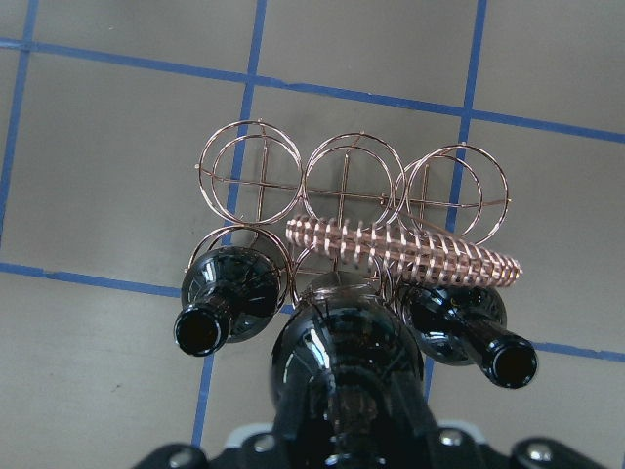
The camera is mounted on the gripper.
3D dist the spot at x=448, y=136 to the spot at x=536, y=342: 24.8 cm
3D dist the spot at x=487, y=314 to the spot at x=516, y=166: 24.5 cm
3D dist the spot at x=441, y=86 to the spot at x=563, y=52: 14.0 cm
